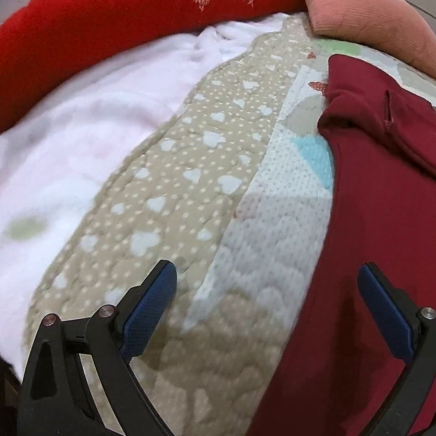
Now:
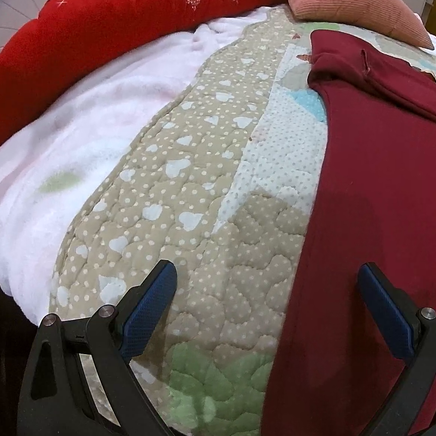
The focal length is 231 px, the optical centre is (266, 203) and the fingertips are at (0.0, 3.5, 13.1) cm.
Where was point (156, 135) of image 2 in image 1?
[125, 187]
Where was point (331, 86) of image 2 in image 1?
[345, 137]
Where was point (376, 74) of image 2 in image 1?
[398, 125]
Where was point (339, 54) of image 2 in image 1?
[361, 94]
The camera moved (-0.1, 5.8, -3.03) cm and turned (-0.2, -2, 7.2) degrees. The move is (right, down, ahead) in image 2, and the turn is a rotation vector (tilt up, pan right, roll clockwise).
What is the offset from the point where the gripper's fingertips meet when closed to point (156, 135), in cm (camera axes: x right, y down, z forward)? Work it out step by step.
Match in image 1: (125, 187)
Lens distortion: too large to triangulate
Depth ≈ 17.2 cm
Right of the camera ≈ -9.2 cm
Down from the camera ≈ -5.7 cm
From the fingertips = (right, down, depth) - fingertips = (-9.2, -5.7, 17.2) - (0.0, 3.5, 13.1) = (-9.2, -9.2, 4.1) cm
Between the fingers? no
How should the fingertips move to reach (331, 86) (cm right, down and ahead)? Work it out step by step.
Match in image 1: (345, 137)
Lens distortion: too large to triangulate
Depth ≈ 21.9 cm
Right of the camera ≈ 7.0 cm
Down from the camera ≈ -12.5 cm
From the fingertips = (right, down, depth) - fingertips = (7.0, -12.5, 21.9) - (0.0, 3.5, 13.1) = (7.0, -16.0, 8.8) cm
Between the fingers? no
